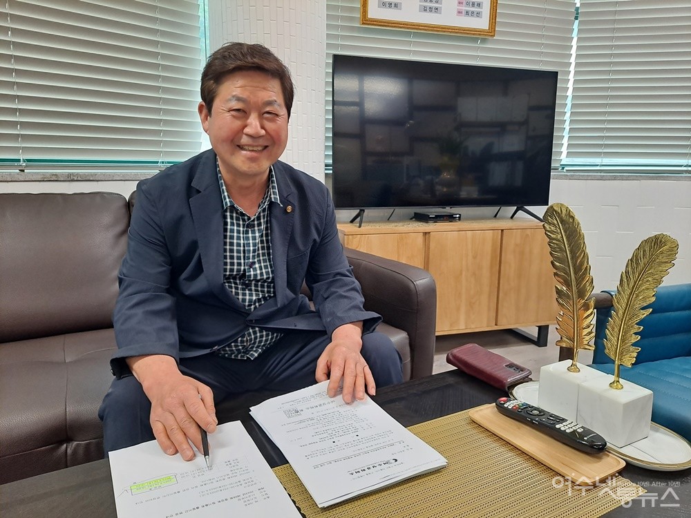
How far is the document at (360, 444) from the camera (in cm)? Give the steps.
Edge pixels: (251, 409), (447, 463)
Actual size parallel to the image plane ≈ 33.9 cm
Size in pixels = sqrt((447 - 251)^2 + (463 - 409)^2) = 203 px
Focal length ≈ 480 px
Depth = focal length * actual size / size in pixels = 480 * 33.9 / 203 = 80.2 cm
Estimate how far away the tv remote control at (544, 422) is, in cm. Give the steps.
Edge pixels: (498, 399), (605, 450)
Actual size parallel to the image plane ≈ 19.7 cm
Size in pixels = sqrt((605 - 498)^2 + (450 - 399)^2) = 119 px
Depth = focal length * actual size / size in pixels = 480 * 19.7 / 119 = 79.5 cm
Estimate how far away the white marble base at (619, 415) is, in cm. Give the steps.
Edge pixels: (577, 410), (652, 410)
Actual size parallel to the image plane ≈ 12.4 cm
Size in pixels = 652 - 577 = 75 px
Depth = focal length * actual size / size in pixels = 480 * 12.4 / 75 = 79.4 cm
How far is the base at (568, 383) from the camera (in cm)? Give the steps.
Edge pixels: (538, 403), (605, 375)
Actual size parallel to the image plane ≈ 13.1 cm
Size in pixels = sqrt((605 - 538)^2 + (403 - 375)^2) = 73 px
Depth = focal length * actual size / size in pixels = 480 * 13.1 / 73 = 86.1 cm
